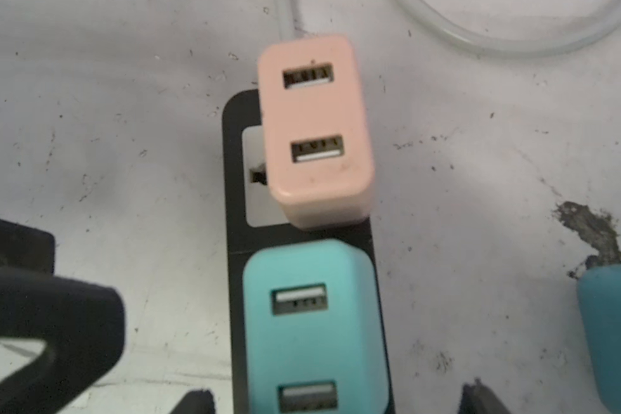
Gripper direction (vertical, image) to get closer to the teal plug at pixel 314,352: up.
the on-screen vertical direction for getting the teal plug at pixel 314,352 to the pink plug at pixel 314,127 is up
